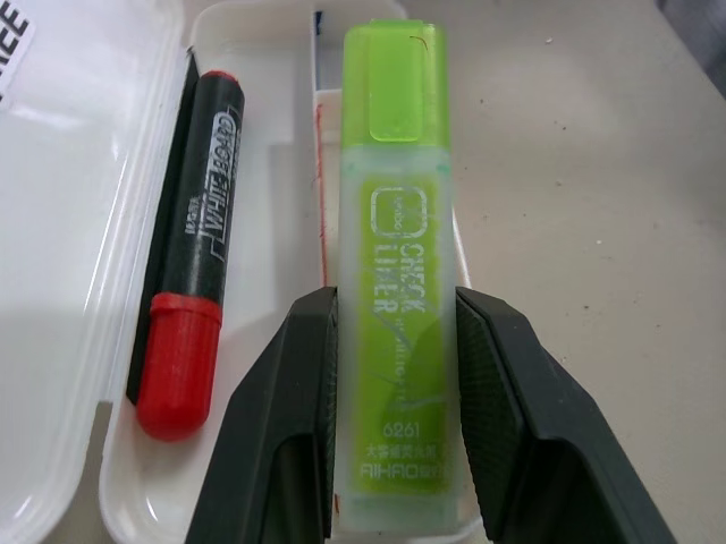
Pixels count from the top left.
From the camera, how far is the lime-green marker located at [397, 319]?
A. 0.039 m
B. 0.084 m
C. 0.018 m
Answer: B.
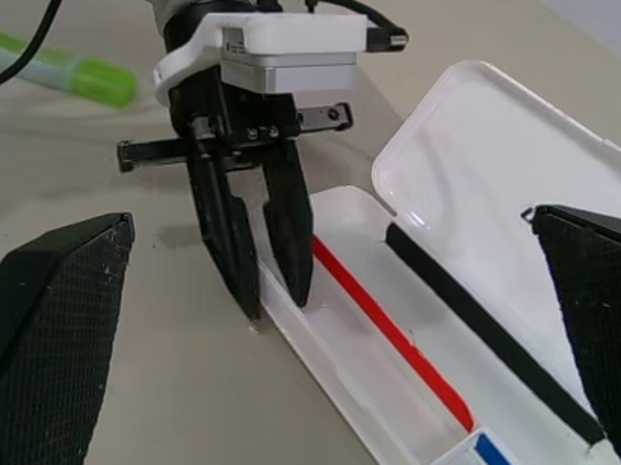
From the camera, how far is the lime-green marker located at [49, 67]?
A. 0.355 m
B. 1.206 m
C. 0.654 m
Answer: A.
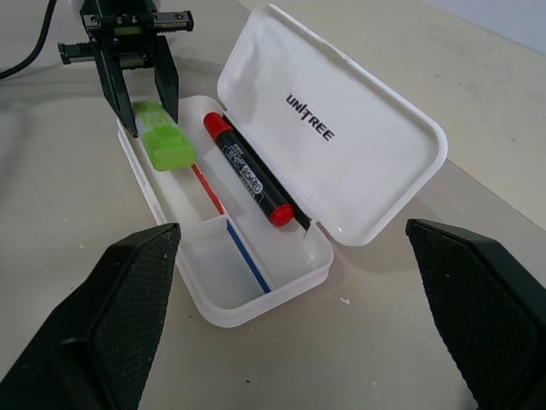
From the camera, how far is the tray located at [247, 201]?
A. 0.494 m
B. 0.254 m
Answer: B.
